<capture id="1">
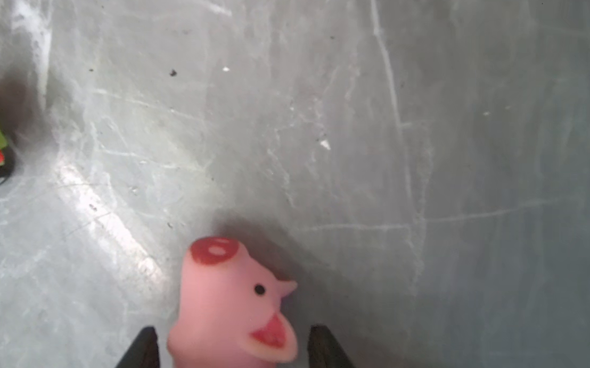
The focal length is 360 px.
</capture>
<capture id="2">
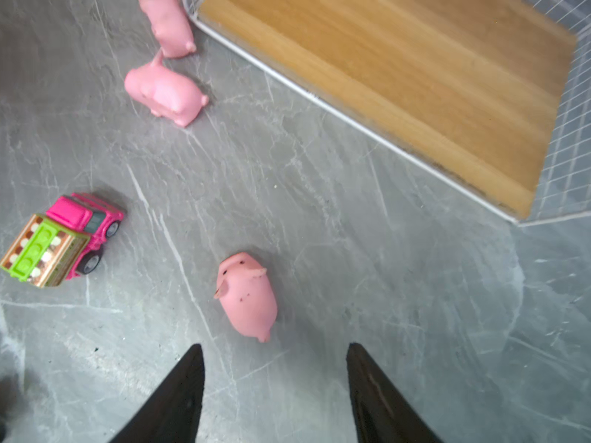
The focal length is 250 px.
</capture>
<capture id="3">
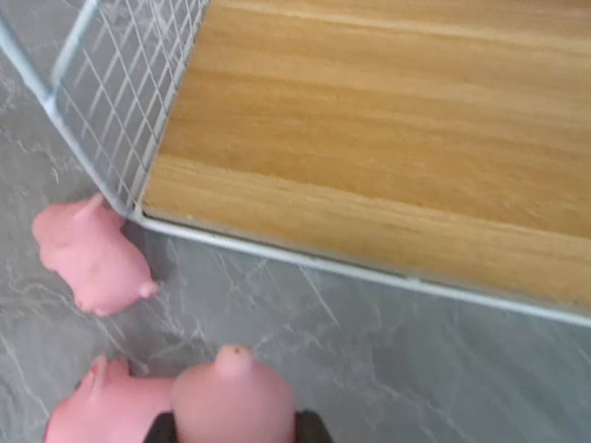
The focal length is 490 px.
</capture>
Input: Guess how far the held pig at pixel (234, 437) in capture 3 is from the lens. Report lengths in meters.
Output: Roughly 0.088 m.
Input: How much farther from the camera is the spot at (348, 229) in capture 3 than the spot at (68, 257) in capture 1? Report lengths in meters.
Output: 0.076 m.
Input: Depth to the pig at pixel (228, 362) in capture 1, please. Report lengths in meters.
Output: Roughly 0.090 m.
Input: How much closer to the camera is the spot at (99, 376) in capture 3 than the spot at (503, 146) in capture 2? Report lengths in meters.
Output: 0.060 m.
